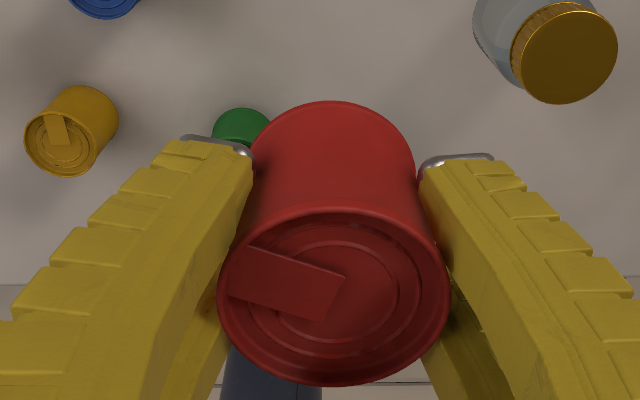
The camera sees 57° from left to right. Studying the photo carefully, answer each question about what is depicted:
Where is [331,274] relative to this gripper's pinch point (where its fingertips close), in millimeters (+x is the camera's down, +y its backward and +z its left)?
(7, 25, 0)

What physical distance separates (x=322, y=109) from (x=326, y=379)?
68 mm

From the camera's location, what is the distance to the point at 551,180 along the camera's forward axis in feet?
1.582

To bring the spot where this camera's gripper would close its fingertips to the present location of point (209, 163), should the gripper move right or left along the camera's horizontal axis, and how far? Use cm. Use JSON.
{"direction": "left", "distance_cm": 2.7}

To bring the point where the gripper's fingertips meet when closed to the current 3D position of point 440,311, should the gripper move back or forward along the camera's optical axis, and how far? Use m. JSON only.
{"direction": "back", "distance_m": 0.021}

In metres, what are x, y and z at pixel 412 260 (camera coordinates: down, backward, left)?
(0.013, -0.122, -0.019)

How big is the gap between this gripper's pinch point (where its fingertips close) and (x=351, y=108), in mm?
34

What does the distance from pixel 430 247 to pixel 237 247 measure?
0.038m

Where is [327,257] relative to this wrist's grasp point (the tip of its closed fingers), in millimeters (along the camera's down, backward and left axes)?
(3, 25, 1)

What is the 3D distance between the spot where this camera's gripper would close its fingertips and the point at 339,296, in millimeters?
23

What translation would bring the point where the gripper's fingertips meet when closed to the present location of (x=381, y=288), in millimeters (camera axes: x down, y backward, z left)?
(10, 21, -10)

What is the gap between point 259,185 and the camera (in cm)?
13.3

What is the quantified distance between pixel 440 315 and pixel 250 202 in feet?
0.157

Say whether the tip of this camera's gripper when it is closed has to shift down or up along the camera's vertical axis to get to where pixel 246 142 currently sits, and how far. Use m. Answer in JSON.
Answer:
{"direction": "up", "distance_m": 0.049}

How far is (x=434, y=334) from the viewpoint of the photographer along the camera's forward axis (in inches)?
5.03

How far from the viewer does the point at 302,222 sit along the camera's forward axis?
0.117 m

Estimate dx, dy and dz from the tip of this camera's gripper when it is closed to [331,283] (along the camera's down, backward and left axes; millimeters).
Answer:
(9, 24, 0)

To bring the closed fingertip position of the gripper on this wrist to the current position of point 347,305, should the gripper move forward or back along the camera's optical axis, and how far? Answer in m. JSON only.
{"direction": "back", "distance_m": 0.018}

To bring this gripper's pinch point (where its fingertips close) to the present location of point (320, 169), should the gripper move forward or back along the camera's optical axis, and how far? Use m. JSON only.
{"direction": "back", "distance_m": 0.021}

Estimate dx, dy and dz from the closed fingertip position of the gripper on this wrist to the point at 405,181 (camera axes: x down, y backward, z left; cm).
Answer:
(-1.3, 1.2, -1.7)
